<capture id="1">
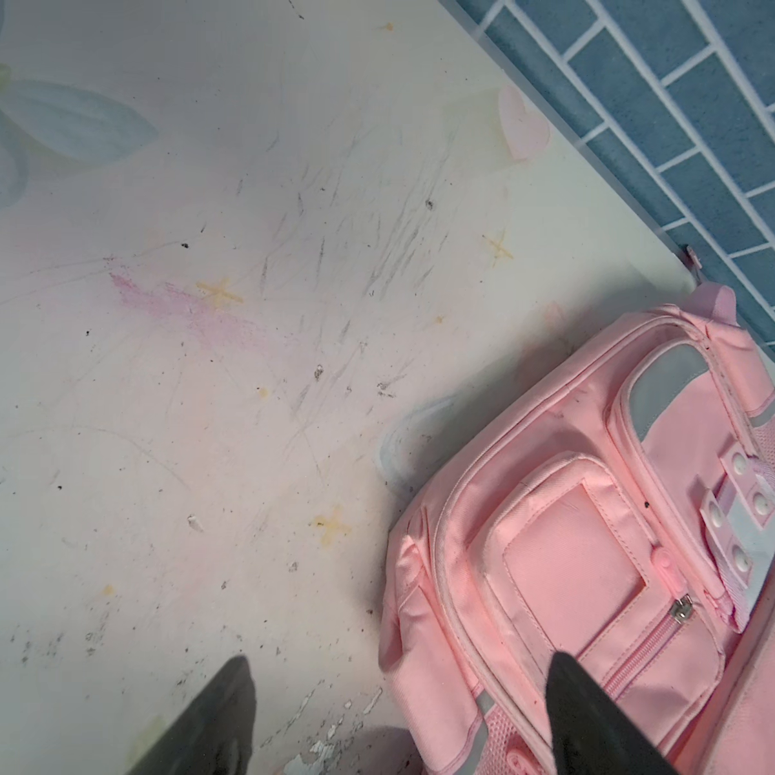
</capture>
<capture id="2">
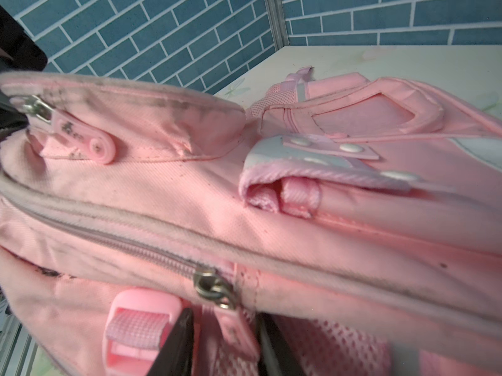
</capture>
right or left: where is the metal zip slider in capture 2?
left
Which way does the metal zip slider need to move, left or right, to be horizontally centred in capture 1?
left
